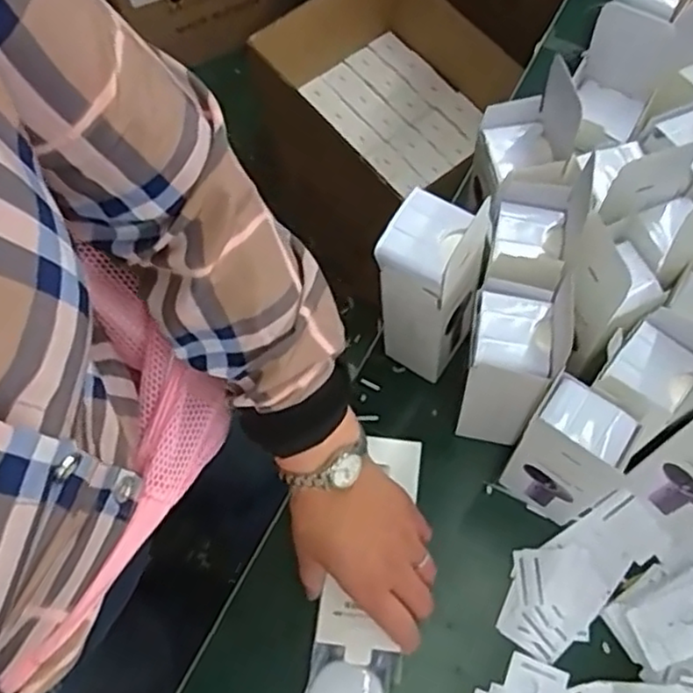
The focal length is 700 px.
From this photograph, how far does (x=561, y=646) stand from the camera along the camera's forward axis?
1.879ft

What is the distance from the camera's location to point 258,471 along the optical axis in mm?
869

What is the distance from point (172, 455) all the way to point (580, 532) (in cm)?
36.5

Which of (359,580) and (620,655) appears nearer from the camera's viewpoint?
(359,580)

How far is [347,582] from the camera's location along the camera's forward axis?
1.649ft

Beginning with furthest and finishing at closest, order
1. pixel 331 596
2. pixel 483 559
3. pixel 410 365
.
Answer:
pixel 410 365 → pixel 483 559 → pixel 331 596

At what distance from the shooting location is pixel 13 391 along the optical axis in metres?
0.227

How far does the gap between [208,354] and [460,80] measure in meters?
1.044

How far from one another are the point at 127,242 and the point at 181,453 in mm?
147

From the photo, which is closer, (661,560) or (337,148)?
(661,560)

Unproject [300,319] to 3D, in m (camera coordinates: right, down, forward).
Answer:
(-0.026, -0.016, 0.410)

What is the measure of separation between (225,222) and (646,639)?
45.9 cm

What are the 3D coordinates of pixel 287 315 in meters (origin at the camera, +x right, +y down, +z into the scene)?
(-0.033, -0.019, 0.409)

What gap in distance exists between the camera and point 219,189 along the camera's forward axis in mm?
347

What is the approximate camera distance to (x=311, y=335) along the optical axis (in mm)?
419

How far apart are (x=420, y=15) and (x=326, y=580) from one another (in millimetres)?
1058

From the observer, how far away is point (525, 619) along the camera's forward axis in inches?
22.92

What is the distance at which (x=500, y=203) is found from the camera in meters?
0.556

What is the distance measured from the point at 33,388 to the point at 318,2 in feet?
3.864

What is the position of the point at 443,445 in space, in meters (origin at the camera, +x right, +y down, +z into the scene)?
(0.093, 0.092, 0.655)

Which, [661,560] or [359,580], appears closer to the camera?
[359,580]

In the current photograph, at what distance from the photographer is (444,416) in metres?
0.666

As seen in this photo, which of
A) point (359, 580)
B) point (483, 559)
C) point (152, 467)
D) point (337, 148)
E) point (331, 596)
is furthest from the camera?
point (337, 148)
